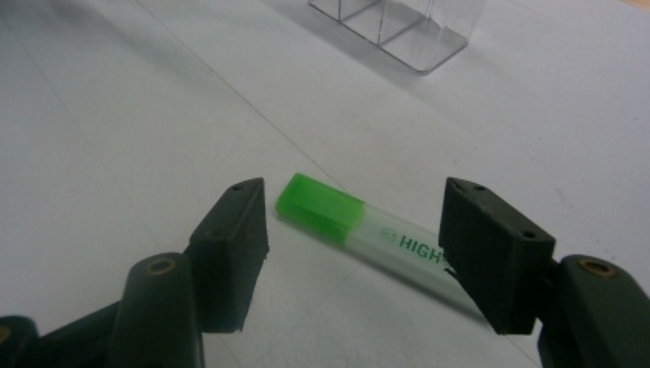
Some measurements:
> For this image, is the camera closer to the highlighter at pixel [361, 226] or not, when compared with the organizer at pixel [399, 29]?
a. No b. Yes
b
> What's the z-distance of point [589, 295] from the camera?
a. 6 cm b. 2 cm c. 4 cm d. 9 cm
a
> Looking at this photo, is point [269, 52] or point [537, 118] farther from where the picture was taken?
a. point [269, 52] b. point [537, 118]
a
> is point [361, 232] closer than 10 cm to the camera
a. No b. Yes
a
